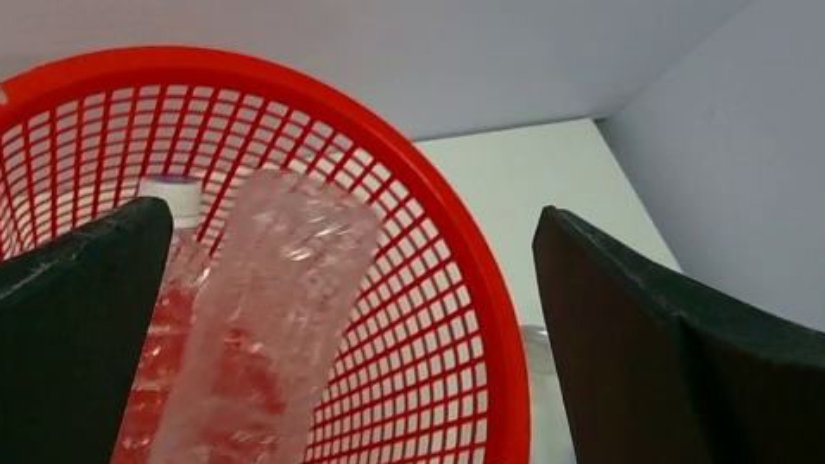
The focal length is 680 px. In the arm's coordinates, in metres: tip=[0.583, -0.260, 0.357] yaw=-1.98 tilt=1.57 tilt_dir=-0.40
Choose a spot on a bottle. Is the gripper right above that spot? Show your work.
Bottle: at (275, 302)
Going straight down, the gripper lands at: (157, 456)
Offset right in the image ≈ 0.035 m
Offset up in the image ≈ 0.065 m
Image right, in the arm's axes = (cos(yaw), sin(yaw)) = (cos(-1.98), sin(-1.98)) = (-0.398, -0.917)
Image up, in the arm's axes = (-sin(yaw), cos(yaw)) = (0.917, -0.398)
Move = offset right * image right + offset up * image up = 0.035 * (-0.398, -0.917) + 0.065 * (0.917, -0.398) = (0.046, -0.058) m
Goal = tip + move = (0.583, -0.260) + (0.046, -0.058) = (0.629, -0.318) m
Length of the move = sqrt(0.046^2 + (-0.058)^2) = 0.074 m
Lined up (within 0.02 m)? 0.074 >= 0.02, so no
